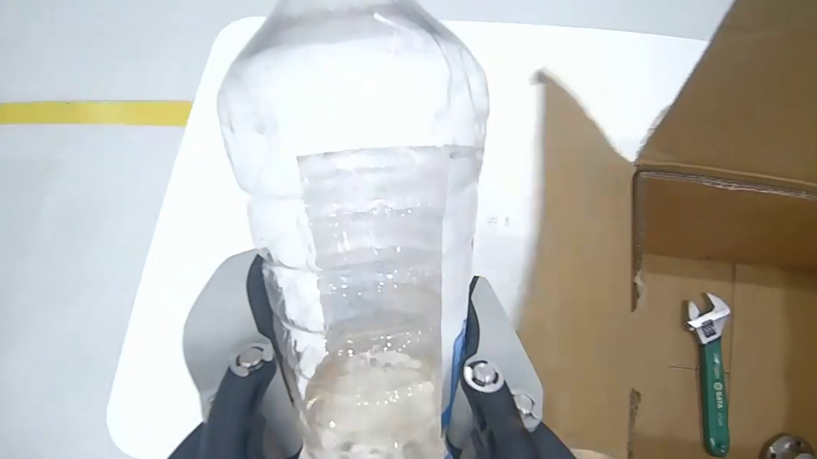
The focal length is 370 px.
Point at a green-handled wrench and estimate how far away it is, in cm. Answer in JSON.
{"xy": [712, 374], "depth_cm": 33.7}
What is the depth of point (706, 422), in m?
0.331
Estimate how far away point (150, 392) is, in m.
0.404
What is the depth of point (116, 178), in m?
1.179
